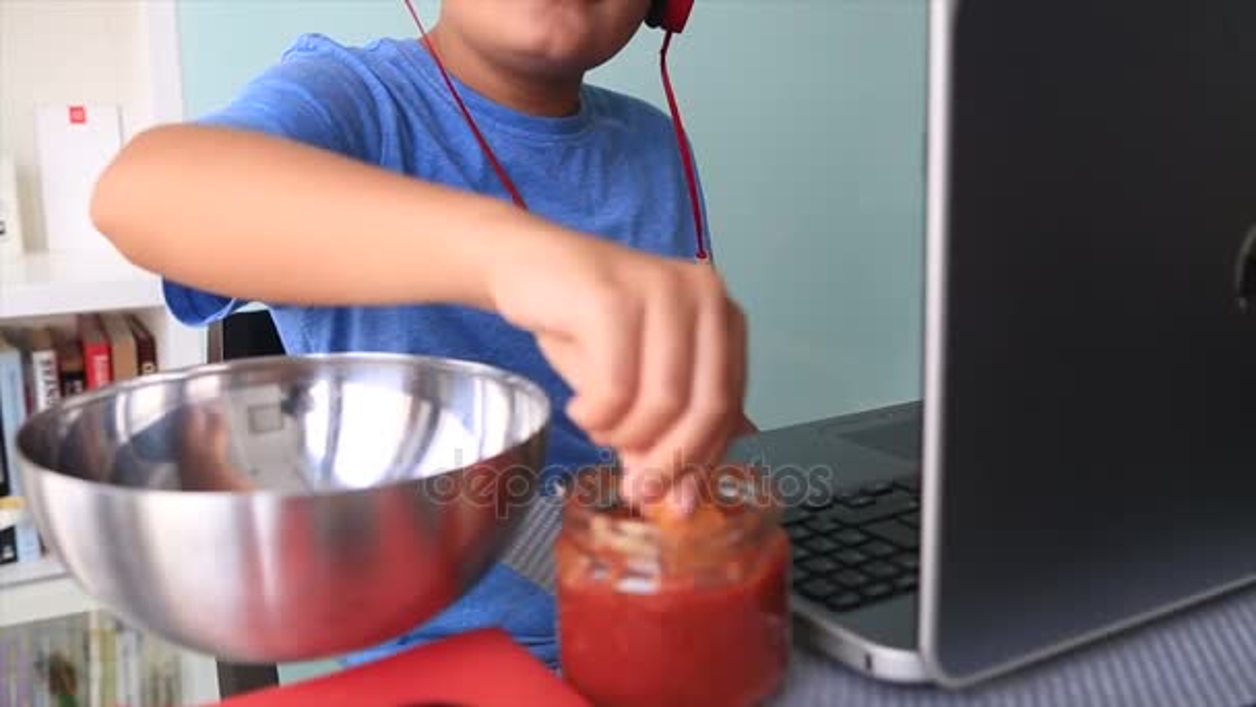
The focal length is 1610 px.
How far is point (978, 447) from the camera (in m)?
0.663
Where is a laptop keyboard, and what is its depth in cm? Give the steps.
Pixel: (858, 544)
Endpoints: (794, 586), (918, 505)
Span in pixels = √((918 − 794)² + (586 − 505)²) = 148 px
Actual span ≈ 7.4 cm
Depth = focal length × actual span ÷ span in pixels = 1610 × 7.4 ÷ 148 = 80.5 cm
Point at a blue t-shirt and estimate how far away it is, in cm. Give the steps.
Pixel: (438, 147)
Endpoints: (407, 42), (550, 662)
Span in pixels = √((550 − 407)² + (662 − 42)²) = 636 px
Actual span ≈ 42.7 cm
Depth = focal length × actual span ÷ span in pixels = 1610 × 42.7 ÷ 636 = 108.1 cm
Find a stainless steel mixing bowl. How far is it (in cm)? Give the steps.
Pixel: (286, 495)
Endpoints: (38, 515), (538, 474)
Span in pixels = √((538 − 38)² + (515 − 474)²) = 502 px
Actual span ≈ 20.9 cm
Depth = focal length × actual span ÷ span in pixels = 1610 × 20.9 ÷ 502 = 67.0 cm
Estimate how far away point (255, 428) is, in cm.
78.0
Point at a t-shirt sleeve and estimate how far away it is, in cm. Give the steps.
Pixel: (298, 114)
Endpoints: (176, 317), (348, 48)
Span in pixels = √((348 − 176)² + (317 − 48)²) = 319 px
Actual span ≈ 19.4 cm
Depth = focal length × actual span ÷ span in pixels = 1610 × 19.4 ÷ 319 = 97.9 cm
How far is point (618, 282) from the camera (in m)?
0.649
